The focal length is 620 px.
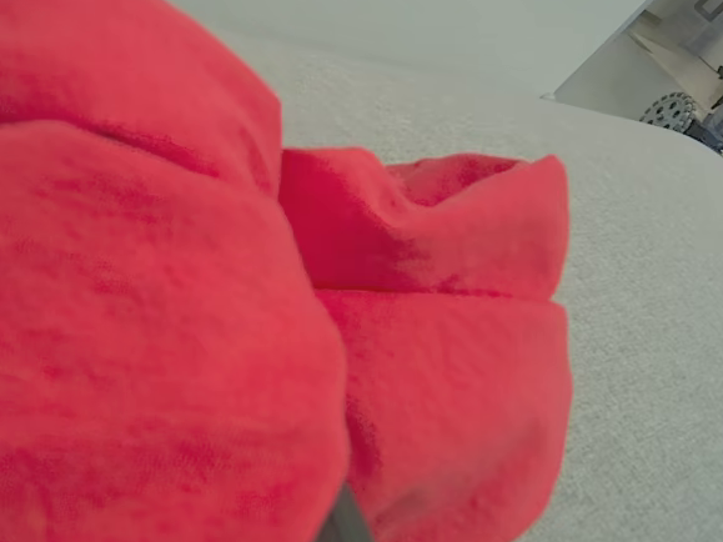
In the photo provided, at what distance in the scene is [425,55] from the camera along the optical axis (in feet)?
2.712

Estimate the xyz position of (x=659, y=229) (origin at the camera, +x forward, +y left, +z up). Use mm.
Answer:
(433, -181, 25)

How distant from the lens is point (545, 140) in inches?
16.80

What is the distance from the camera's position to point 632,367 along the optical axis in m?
0.283

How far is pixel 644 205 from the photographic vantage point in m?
0.453

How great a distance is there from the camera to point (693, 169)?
61.9cm

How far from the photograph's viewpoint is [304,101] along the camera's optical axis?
0.909 feet

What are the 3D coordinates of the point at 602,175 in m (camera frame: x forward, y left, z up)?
(0.442, -0.150, 0.061)

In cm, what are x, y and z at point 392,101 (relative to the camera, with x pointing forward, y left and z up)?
(33.3, -1.5, 8.7)

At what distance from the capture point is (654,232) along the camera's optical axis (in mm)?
421

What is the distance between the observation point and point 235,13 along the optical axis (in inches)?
23.91

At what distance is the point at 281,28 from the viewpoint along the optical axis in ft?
2.141

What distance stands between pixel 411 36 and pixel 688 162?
0.338m
